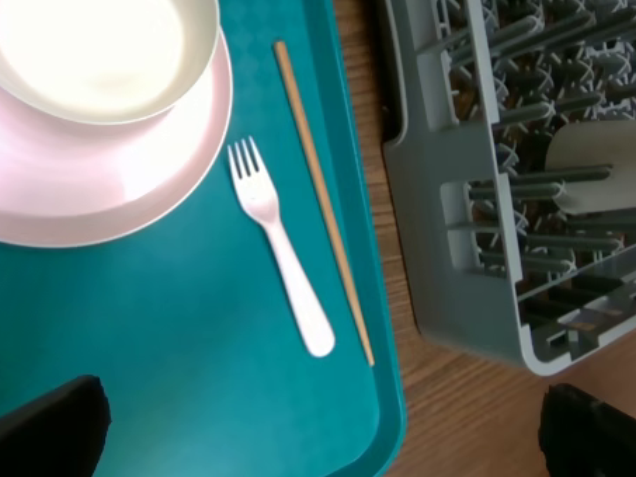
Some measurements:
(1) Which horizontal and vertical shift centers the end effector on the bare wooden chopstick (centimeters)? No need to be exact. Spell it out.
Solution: Three centimetres left; five centimetres up.
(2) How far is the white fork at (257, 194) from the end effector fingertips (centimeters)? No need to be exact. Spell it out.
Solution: Twenty-two centimetres.
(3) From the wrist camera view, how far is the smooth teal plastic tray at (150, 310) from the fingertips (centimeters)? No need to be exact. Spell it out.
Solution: Twenty-one centimetres.
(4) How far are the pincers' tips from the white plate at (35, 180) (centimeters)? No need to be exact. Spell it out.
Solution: Twenty-three centimetres.
